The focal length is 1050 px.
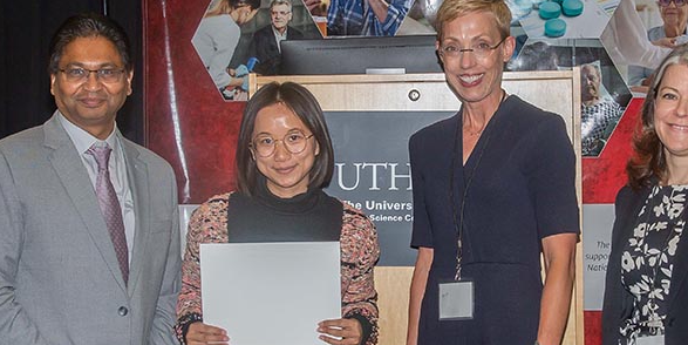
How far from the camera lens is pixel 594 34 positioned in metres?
5.12

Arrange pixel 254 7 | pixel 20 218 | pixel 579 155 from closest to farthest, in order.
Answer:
pixel 20 218 → pixel 579 155 → pixel 254 7

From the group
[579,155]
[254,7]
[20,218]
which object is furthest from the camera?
[254,7]

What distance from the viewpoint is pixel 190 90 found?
5246 millimetres

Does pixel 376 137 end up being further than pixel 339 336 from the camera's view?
Yes

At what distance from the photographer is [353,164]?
9.40ft

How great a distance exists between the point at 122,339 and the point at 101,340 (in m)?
0.04

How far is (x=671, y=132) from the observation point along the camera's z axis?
2.16 metres

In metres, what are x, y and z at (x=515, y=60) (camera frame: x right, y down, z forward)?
(0.84, -0.55, 5.17)

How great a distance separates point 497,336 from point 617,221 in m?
0.40

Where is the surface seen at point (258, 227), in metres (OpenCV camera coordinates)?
(-0.19, 0.12, 2.29)

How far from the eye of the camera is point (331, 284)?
2236mm

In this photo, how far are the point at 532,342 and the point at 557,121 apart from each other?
1.58ft

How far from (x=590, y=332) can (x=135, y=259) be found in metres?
3.47

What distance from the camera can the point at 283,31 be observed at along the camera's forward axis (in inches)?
206

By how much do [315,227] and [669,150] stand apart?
30.5 inches

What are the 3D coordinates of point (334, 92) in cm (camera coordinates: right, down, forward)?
(-2, -22, 286)

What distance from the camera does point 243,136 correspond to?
91.4 inches

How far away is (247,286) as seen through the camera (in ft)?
7.33

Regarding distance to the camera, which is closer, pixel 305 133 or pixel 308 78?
pixel 305 133

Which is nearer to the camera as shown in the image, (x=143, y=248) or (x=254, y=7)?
(x=143, y=248)

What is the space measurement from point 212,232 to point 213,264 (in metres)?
0.09

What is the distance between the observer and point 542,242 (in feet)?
7.38
